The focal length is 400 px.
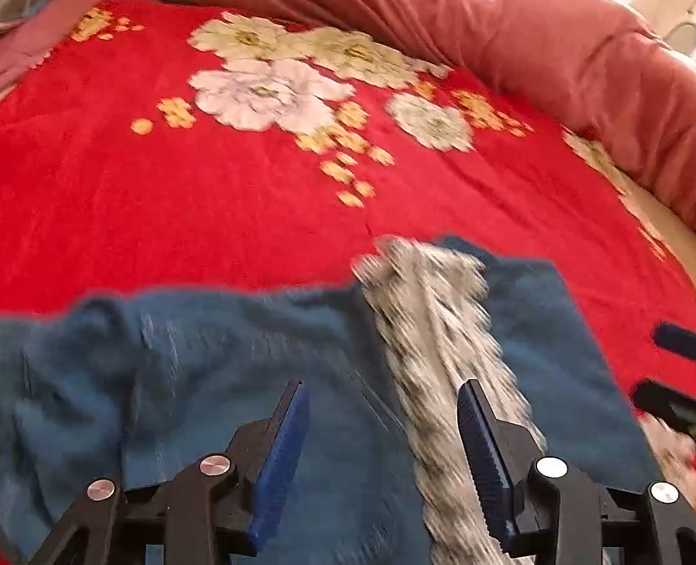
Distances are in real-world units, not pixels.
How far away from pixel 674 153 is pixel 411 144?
22.39 inches

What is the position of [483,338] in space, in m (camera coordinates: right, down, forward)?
(0.072, 0.030, 0.201)

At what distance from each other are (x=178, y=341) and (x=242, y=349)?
0.098ft

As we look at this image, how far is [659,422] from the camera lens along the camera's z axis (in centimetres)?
21.9

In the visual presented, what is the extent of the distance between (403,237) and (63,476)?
241mm

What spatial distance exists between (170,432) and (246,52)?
1.396 feet

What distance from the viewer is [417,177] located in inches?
12.99

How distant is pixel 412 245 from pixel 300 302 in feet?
0.217

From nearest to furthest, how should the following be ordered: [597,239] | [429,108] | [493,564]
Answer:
[493,564] < [597,239] < [429,108]

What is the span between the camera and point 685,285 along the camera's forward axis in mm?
376

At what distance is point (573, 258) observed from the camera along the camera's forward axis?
1.092 feet

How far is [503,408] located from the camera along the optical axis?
179mm

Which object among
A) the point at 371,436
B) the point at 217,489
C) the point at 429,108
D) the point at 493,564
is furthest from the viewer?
the point at 429,108

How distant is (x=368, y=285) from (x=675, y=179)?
72.6 centimetres

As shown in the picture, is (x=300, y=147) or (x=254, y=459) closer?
(x=254, y=459)

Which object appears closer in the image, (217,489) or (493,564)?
(217,489)

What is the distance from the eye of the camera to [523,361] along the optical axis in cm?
21.3

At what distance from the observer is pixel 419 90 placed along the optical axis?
1.517 ft

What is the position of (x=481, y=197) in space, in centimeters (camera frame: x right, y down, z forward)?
(12.2, -7.9, 34.5)

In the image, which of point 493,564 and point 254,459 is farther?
point 493,564

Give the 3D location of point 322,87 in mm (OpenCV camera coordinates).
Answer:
(-30, -204, 379)

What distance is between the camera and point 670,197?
0.575m

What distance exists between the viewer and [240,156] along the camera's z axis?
27.7 centimetres
